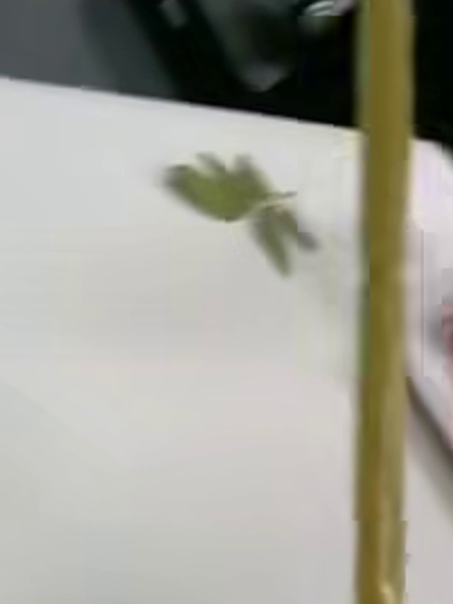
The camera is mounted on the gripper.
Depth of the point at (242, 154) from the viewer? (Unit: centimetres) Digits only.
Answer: 75.4
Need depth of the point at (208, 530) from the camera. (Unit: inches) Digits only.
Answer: 19.3
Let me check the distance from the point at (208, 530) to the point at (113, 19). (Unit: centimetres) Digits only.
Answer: 197.4
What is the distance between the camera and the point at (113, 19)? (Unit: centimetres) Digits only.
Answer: 226.8
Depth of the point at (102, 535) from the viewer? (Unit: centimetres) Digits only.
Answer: 44.3
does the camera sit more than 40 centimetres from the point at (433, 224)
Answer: Yes
